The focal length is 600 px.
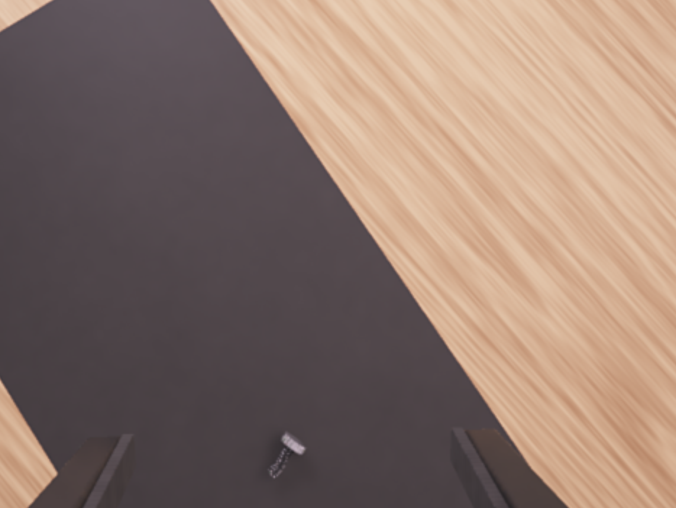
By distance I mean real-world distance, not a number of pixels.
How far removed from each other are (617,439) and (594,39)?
0.23m

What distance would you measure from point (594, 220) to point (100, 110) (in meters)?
0.29

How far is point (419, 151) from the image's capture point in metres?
0.36

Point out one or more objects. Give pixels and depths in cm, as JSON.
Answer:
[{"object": "bolt", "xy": [287, 453], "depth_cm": 32.2}]

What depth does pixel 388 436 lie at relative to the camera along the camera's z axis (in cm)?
33.8

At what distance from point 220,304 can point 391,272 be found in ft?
0.32

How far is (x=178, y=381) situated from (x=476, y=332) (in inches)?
6.70

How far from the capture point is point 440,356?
1.132 feet

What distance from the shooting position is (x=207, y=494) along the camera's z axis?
325 millimetres

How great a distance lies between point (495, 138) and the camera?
0.36 meters

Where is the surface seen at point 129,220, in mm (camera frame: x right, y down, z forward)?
(-119, -19, 337)

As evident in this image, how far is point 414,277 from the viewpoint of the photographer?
0.35 metres

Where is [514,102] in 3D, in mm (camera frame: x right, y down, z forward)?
(104, -90, 365)

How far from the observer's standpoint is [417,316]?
346 millimetres

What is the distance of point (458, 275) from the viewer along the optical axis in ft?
1.15
